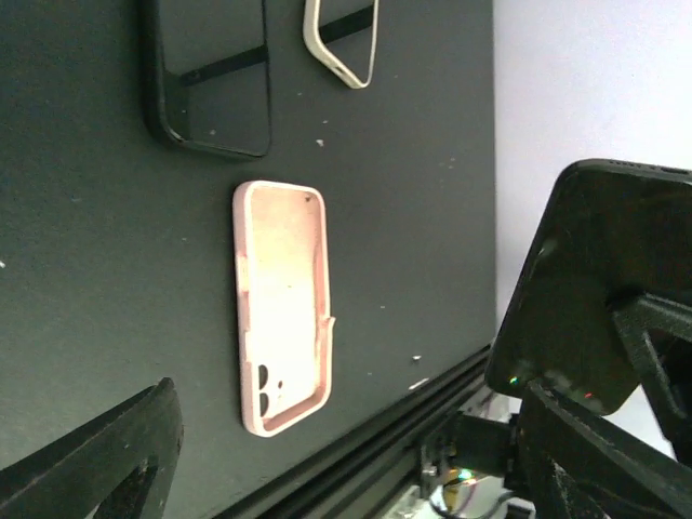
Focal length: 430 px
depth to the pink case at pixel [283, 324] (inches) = 10.8
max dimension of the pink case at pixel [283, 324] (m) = 0.152
